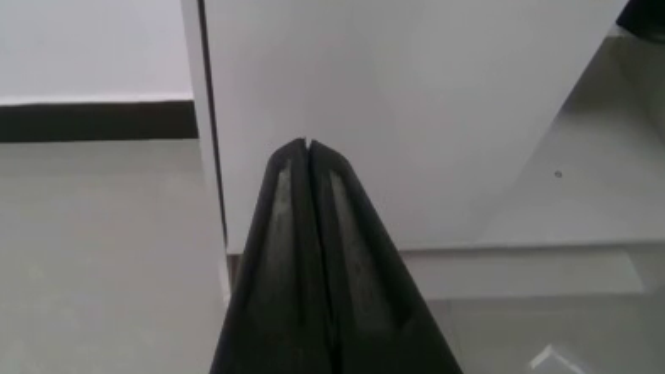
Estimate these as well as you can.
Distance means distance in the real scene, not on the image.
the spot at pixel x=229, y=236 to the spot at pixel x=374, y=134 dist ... 15 centimeters
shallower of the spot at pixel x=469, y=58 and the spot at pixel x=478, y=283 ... the spot at pixel x=469, y=58
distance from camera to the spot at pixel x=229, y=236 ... 43 centimeters
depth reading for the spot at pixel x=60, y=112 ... 58 centimeters
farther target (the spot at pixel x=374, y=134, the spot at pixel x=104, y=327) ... the spot at pixel x=104, y=327
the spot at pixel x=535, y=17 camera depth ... 30 centimeters
